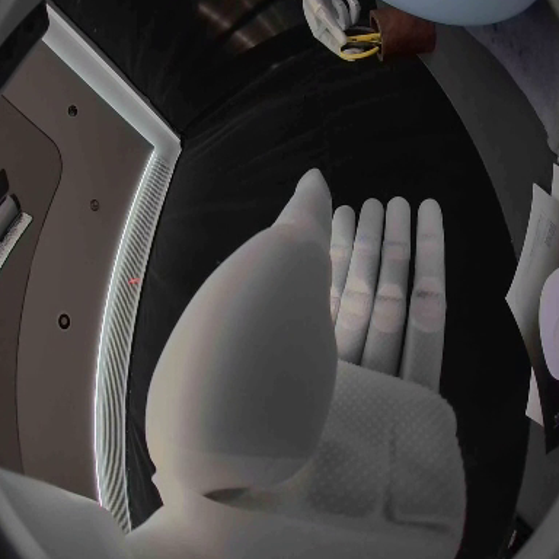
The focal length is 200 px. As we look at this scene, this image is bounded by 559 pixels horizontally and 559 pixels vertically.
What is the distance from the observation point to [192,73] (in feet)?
3.421

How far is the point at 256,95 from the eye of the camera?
1026 mm

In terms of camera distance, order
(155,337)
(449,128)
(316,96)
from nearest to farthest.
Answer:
1. (449,128)
2. (316,96)
3. (155,337)

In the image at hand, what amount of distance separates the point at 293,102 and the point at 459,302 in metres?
0.992

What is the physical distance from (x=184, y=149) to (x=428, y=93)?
1.693 metres

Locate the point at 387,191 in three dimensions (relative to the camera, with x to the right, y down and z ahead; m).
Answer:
(0.342, -0.217, 0.539)

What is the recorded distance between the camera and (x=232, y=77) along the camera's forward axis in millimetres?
1071

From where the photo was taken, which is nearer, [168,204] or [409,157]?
[409,157]

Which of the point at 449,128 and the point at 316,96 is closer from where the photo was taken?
the point at 449,128

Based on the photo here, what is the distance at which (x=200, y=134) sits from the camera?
51.77 inches

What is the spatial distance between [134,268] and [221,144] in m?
0.895

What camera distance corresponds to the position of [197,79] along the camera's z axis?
1.079 m

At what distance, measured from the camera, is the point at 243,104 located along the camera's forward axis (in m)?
1.087

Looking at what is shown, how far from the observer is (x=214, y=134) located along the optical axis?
3.866 ft

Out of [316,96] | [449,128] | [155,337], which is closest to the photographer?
[449,128]

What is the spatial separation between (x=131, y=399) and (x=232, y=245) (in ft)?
3.717

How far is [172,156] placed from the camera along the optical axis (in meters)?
1.397

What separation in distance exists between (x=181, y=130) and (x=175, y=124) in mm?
68

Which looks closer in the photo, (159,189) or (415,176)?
(415,176)

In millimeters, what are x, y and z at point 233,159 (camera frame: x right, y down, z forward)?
(-256, -523, 987)

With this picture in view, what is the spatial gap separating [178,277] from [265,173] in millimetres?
643

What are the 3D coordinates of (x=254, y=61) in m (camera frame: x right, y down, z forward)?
(-0.181, -1.149, 0.988)

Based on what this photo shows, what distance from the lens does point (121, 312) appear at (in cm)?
108.2
